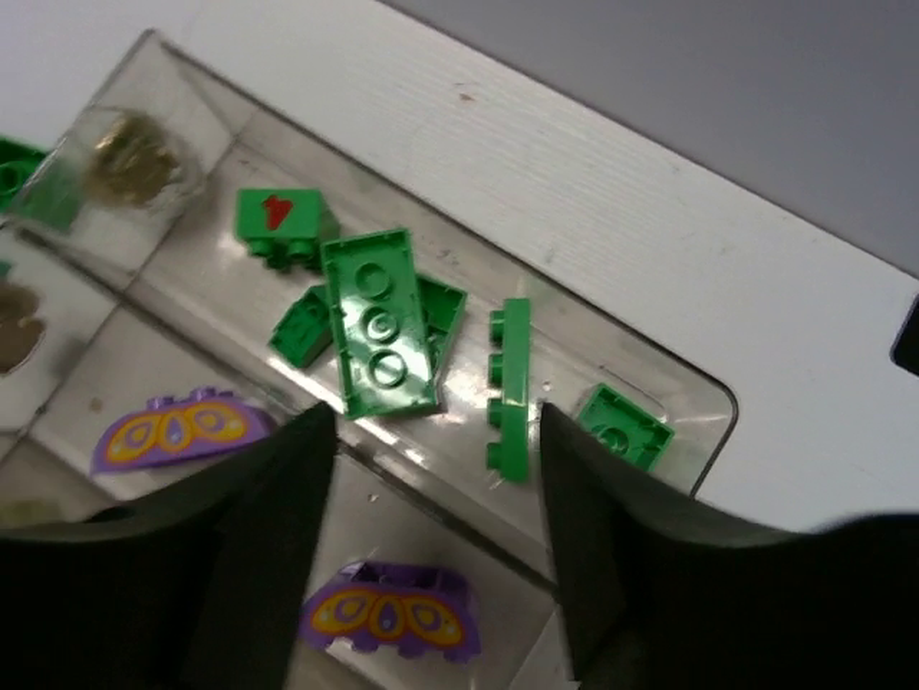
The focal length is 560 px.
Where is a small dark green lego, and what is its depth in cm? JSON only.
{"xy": [618, 423], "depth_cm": 20.4}
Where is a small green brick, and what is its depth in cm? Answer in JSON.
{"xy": [282, 223], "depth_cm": 20.7}
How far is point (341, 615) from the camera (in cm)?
18.7
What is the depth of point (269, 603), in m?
0.10
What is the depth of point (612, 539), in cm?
7.6
